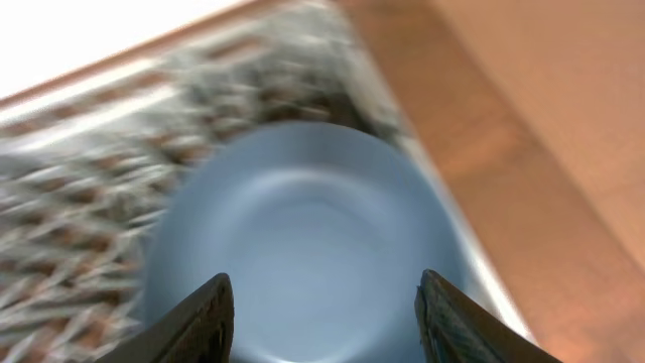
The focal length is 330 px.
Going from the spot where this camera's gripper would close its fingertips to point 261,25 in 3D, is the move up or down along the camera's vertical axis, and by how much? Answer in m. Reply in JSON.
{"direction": "up", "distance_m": 0.189}

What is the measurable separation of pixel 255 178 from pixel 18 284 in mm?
274

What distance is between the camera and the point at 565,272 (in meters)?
0.326

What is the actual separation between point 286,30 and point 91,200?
0.891ft

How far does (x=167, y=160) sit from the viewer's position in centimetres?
35.3

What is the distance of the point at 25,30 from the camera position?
33.9 centimetres

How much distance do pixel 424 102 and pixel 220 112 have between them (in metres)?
0.233

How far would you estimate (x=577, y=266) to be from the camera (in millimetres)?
327

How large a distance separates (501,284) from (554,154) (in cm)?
15.5

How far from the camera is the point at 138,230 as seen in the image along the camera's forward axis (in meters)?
0.335

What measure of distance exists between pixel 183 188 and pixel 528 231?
1.099ft

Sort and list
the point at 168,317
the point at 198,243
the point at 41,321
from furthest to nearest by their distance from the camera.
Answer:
the point at 41,321 > the point at 198,243 > the point at 168,317

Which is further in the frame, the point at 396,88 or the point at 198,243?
the point at 396,88

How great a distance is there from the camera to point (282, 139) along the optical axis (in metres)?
0.263

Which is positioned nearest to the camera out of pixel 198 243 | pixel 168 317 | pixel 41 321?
pixel 168 317

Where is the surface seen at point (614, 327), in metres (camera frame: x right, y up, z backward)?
(0.282, -0.141, -0.311)

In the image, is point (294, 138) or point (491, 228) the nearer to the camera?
point (294, 138)

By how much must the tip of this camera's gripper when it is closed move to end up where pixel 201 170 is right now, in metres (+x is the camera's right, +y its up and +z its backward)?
(-0.088, 0.042, -0.149)

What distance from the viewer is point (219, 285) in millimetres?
84

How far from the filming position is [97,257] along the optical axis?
0.329 m

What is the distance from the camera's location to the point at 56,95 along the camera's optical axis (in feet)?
1.154

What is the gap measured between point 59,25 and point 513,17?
18.68 inches

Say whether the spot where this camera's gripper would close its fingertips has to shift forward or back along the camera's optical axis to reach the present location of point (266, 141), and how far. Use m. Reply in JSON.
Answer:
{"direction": "forward", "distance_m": 0.165}

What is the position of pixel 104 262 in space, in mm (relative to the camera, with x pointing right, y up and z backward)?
(-217, -83, -327)

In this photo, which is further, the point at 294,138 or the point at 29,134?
the point at 29,134

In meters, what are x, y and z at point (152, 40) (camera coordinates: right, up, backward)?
(-0.206, 0.173, -0.402)

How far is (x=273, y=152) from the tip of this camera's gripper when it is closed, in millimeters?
183
